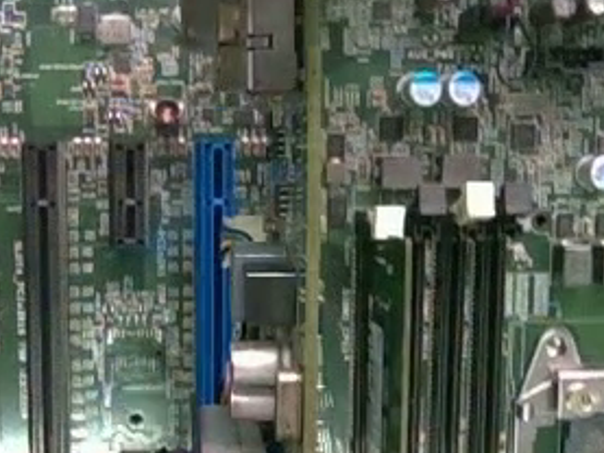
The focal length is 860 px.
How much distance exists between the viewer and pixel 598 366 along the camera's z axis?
0.231 m

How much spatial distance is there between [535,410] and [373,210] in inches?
2.82

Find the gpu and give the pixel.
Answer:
[310,238]

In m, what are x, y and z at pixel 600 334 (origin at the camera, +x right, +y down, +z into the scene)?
(0.076, 0.028, 0.231)

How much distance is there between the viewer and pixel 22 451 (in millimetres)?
208

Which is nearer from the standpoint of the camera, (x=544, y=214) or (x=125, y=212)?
(x=125, y=212)

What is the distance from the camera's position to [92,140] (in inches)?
8.05

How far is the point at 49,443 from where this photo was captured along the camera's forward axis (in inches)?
8.20

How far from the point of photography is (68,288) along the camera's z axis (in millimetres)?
207

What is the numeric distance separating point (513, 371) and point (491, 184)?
54 millimetres

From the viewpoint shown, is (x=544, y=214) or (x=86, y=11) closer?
(x=86, y=11)

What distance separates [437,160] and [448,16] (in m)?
0.035

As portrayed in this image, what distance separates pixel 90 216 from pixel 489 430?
115 mm

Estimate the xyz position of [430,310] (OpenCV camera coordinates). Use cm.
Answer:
(3.2, 2.1, 22.1)

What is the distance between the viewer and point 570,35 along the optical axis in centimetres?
22.2

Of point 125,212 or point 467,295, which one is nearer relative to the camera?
point 125,212

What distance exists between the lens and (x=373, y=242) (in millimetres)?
207

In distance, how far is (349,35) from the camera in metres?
0.213

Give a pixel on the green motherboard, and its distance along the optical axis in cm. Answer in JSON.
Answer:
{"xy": [110, 347], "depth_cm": 21.0}
